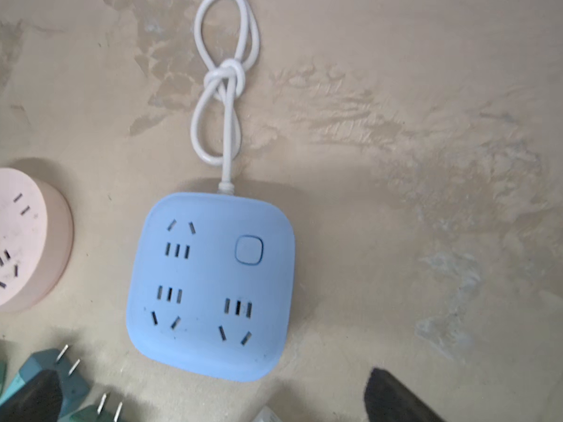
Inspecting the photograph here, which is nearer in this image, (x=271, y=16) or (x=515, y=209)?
(x=515, y=209)

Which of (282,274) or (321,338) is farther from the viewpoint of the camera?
(321,338)

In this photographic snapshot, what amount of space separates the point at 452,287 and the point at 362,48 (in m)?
0.164

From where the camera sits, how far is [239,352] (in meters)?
0.172

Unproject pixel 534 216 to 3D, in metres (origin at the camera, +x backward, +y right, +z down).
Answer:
(-0.221, 0.142, 0.003)

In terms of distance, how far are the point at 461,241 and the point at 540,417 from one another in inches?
3.51

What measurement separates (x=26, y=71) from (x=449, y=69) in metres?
0.353

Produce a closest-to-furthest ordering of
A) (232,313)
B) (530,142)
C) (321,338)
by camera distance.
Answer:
(232,313)
(321,338)
(530,142)

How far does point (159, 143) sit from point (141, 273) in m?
0.102

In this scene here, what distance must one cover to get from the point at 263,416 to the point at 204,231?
3.98 inches

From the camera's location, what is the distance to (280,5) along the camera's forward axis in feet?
0.863

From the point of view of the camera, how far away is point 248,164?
23.1 centimetres

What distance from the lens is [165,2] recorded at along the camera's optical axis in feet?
0.883

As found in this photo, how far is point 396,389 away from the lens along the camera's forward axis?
3.59 inches

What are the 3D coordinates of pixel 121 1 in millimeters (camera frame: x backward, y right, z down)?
(-272, -150, -184)

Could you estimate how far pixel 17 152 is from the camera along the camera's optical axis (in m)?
0.238

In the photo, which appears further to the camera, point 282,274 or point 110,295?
point 110,295

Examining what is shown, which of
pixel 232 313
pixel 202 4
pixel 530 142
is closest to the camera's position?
pixel 232 313

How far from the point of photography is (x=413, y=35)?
0.253 m

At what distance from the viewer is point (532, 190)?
8.87 inches

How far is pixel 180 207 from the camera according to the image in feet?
0.631

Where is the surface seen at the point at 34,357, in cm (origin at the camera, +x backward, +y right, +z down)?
(-17.6, -15.9, 9.0)

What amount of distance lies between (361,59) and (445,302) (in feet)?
0.532
